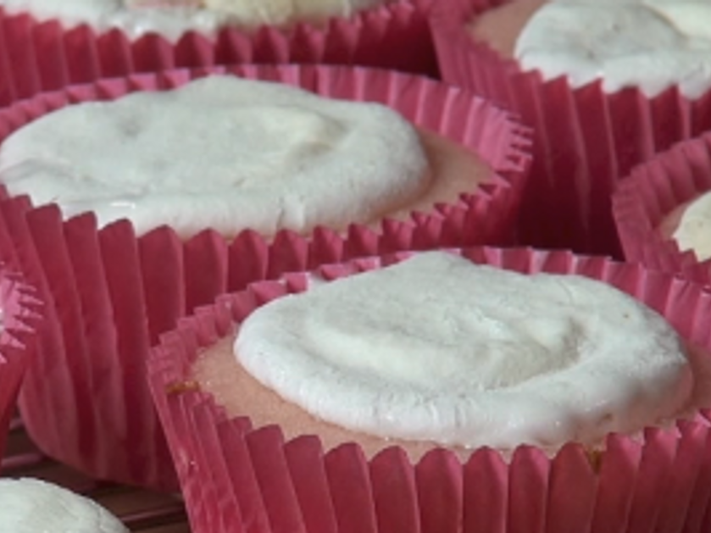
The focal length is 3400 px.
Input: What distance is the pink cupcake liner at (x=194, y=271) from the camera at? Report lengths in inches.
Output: Approx. 16.2 in
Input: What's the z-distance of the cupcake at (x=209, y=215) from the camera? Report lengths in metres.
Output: Approx. 0.410 m
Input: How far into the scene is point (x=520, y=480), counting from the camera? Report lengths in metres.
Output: Approx. 0.359 m
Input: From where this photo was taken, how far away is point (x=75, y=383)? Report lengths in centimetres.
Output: Approx. 42.8 cm
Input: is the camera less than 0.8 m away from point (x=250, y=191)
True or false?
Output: True
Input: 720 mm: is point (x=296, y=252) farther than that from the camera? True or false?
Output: False
